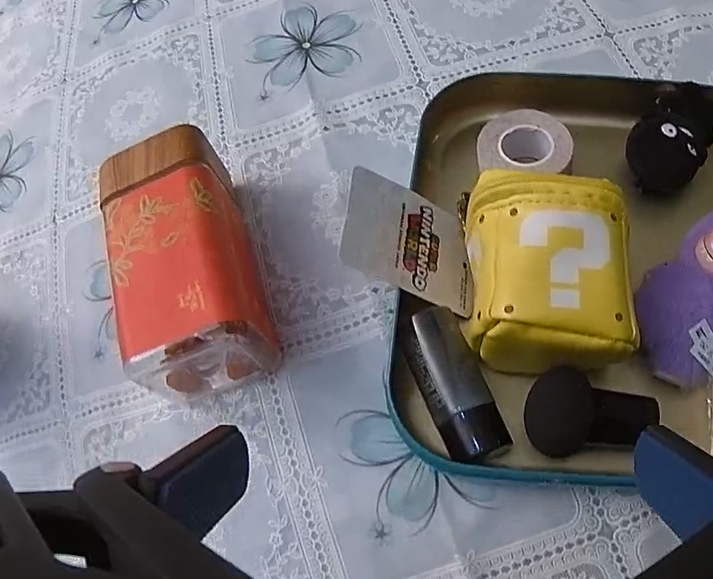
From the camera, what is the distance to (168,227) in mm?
280

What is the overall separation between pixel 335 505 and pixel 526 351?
113mm

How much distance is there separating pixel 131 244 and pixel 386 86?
0.595ft

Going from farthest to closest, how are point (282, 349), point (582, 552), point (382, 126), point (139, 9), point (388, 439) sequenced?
point (139, 9), point (382, 126), point (282, 349), point (388, 439), point (582, 552)

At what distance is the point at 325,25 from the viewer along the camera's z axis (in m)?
0.401

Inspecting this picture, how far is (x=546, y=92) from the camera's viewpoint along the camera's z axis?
31.8 cm

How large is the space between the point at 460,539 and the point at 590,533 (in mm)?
58

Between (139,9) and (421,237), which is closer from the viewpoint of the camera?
(421,237)

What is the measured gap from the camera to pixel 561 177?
0.243 m

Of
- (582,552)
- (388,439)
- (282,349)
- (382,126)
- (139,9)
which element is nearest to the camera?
(582,552)

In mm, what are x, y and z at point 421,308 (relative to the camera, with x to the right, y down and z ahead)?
(29, 9, 284)

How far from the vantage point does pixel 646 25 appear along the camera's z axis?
0.352 m

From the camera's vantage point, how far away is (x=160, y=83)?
0.412 meters

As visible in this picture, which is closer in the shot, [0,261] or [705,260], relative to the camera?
[705,260]

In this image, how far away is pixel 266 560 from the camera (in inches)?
10.80

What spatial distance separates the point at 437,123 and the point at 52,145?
281 millimetres

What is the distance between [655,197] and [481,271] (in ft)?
0.415

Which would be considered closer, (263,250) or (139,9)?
(263,250)

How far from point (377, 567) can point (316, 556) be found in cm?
2.9

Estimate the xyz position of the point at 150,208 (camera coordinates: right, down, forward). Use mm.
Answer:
(-98, -38, 287)

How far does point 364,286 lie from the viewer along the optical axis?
318 millimetres

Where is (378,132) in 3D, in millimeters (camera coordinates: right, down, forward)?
(12, -90, 355)

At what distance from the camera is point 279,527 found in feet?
0.917
